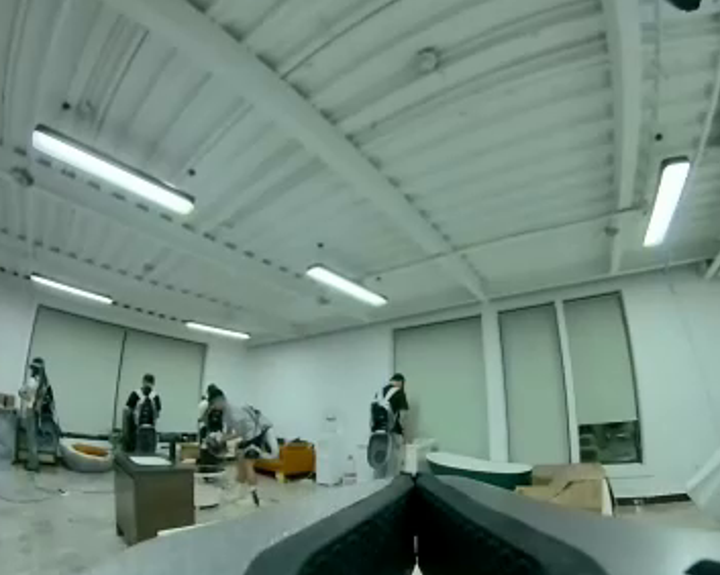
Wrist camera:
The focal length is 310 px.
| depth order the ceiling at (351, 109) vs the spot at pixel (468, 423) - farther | The spot at pixel (468, 423). |
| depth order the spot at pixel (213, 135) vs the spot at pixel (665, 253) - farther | The spot at pixel (665, 253). |
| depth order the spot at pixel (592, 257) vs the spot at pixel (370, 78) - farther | The spot at pixel (592, 257). |
